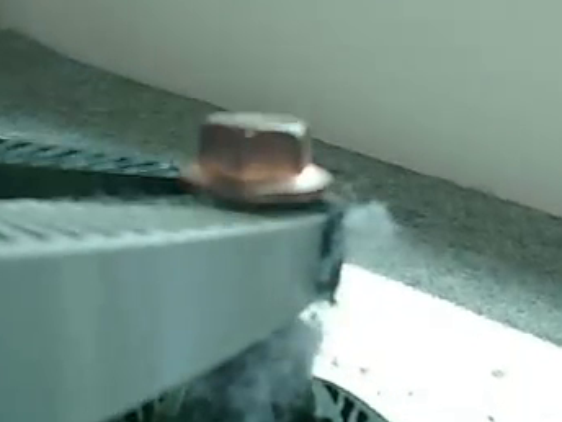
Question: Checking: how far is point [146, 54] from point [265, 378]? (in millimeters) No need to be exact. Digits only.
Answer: 565

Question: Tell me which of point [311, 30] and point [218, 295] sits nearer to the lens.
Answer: point [218, 295]

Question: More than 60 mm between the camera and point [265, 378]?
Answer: yes

